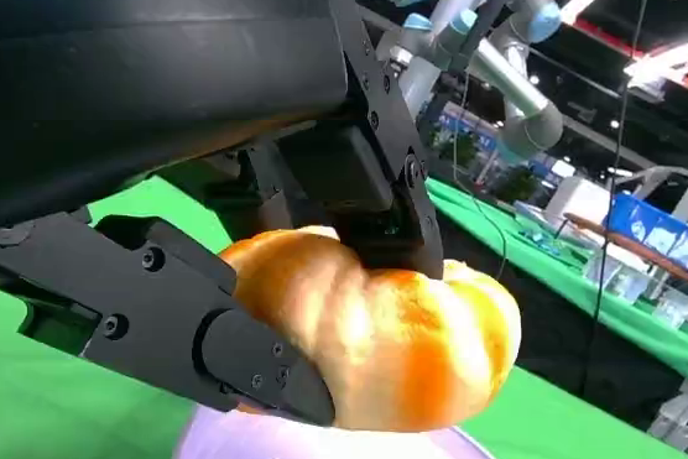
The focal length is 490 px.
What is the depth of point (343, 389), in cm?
12.7
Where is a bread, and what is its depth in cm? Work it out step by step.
Location: (412, 350)
Edge pixels: (337, 424), (377, 271)
Size in the image = √((377 − 337)² + (424 − 271)²) = 158 px
True size ≈ 4.3 cm
Depth = focal length × true size ÷ size in the image = 490 × 4.3 ÷ 158 = 13.3 cm
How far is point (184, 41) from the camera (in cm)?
6.3
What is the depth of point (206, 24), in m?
0.066
